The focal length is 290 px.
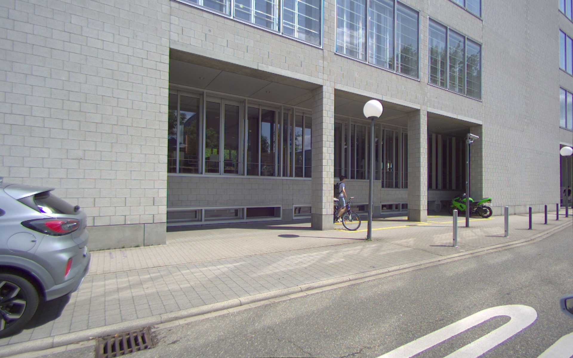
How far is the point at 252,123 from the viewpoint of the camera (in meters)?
14.7

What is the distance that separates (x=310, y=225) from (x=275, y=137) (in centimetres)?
414

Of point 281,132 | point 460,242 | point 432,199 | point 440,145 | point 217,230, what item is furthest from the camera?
point 440,145

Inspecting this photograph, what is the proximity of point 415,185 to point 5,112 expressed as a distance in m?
13.3

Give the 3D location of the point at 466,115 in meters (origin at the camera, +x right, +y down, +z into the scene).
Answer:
(9.01, -3.20, 14.92)

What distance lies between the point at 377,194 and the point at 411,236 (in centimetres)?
659

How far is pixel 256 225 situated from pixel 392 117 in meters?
8.94

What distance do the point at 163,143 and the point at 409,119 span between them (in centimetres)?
1052

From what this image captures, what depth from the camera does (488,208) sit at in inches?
588

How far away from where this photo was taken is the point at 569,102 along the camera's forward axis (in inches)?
925

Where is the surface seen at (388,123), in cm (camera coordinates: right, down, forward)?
(533, -299, 1574)

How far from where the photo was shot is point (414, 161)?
42.4 feet

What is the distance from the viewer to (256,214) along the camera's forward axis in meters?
12.1

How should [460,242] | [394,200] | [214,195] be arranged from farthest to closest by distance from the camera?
[394,200] → [214,195] → [460,242]

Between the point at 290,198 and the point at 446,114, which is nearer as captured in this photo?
the point at 290,198

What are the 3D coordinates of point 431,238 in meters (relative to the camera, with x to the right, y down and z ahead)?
(4.14, 1.60, 8.54)

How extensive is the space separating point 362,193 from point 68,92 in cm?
1205

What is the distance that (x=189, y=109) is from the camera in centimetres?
1422

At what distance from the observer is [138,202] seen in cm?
694

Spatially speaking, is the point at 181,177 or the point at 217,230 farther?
the point at 181,177

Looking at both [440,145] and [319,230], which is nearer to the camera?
[319,230]

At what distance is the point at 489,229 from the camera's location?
10132mm

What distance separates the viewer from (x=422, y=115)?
13.0 metres
